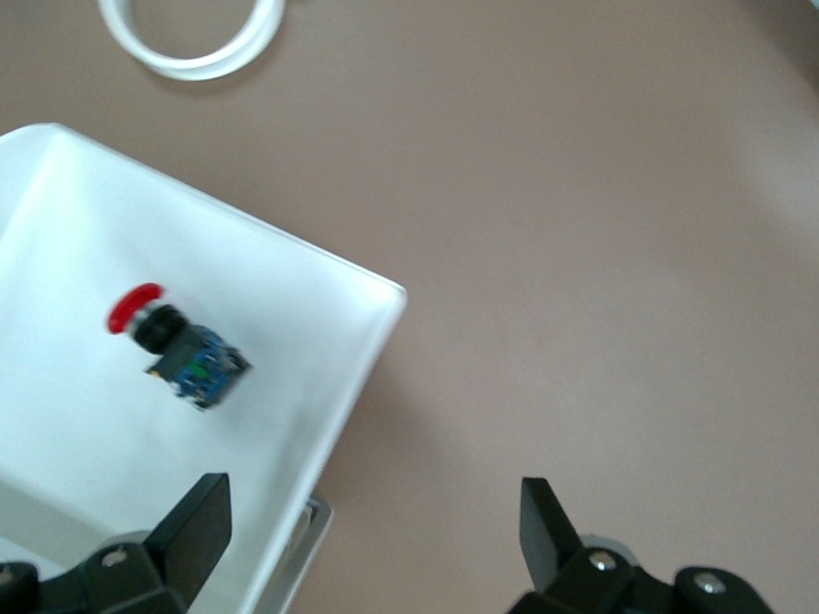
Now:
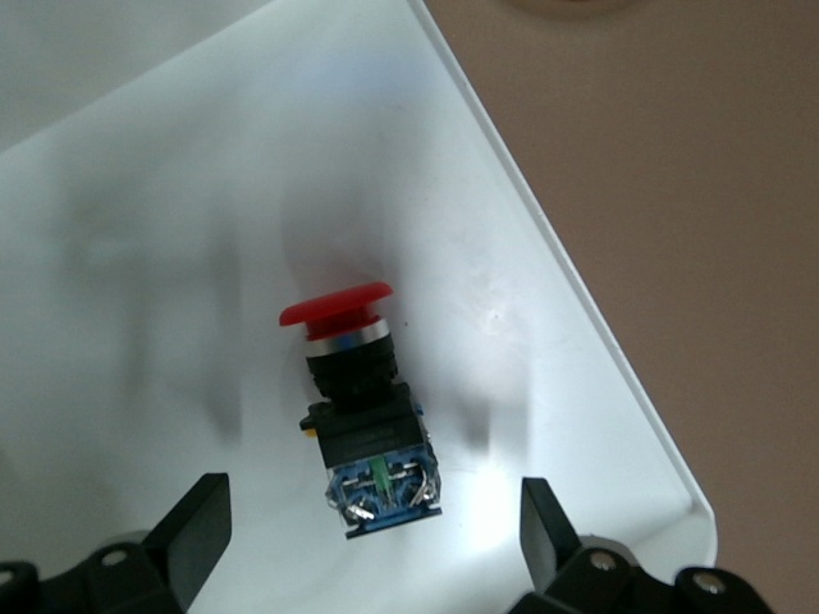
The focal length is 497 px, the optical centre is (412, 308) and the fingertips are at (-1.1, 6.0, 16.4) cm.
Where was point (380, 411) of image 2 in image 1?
[177, 340]
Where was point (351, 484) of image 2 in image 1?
[185, 383]
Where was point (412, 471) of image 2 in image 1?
[214, 359]
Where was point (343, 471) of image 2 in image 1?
[178, 380]
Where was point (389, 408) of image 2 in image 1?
[181, 337]
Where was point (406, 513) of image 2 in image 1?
[222, 381]
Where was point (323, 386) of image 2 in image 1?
[145, 346]
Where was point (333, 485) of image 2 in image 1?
[179, 390]
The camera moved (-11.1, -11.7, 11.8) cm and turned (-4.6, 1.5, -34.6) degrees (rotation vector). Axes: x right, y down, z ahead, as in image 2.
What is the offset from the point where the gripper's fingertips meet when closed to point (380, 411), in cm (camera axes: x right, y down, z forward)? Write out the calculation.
In image 1: (177, 340)
Lens distortion: small
With the camera's turn undone = (177, 340) rotated by (4.6, -1.5, 34.6) degrees = (195, 157)
Disparity in y = 157 - 411 = -254 px
Pixels from centre = 157 - 308 = -151 px
Depth = (focal length · move down - pixels from centre · move ahead) / disparity = (497 · (-11.7) - (-151) · 11.8) / (-254) = (-5814.9 - (-1781.8)) / (-254) = -4033.1 / (-254) = 15.9 cm
Right of the camera = (x - centre x) · depth / focal length = (380 - 412) · 15.9 / 497 = -1.0 cm
Down from the camera = (y - centre y) · depth / focal length = (411 - 308) · 15.9 / 497 = 3.3 cm
Offset = (right, down, depth) - fingertips = (-1.0, 3.3, 15.9) - (-1.1, 6.0, 16.4) = (0.1, -2.7, -0.5) cm
Between the fingers? no
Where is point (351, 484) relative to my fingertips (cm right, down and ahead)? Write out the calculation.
In image 1: (185, 383)
Lens distortion: small
With the camera's turn undone = (185, 383) rotated by (4.6, -1.5, 34.6) degrees = (178, 198)
Disparity in y = 198 - 484 = -286 px
Pixels from centre = 198 - 308 = -110 px
Depth = (focal length · move down - pixels from centre · move ahead) / disparity = (497 · (-11.7) - (-110) · 11.8) / (-286) = (-5814.9 - (-1298)) / (-286) = -4516.9 / (-286) = 15.8 cm
Right of the camera = (x - centre x) · depth / focal length = (351 - 412) · 15.8 / 497 = -1.9 cm
Down from the camera = (y - centre y) · depth / focal length = (484 - 308) · 15.8 / 497 = 5.6 cm
Offset = (right, down, depth) - fingertips = (-1.9, 5.6, 15.8) - (-1.1, 6.0, 16.4) = (-0.8, -0.4, -0.6) cm
Between the fingers? yes
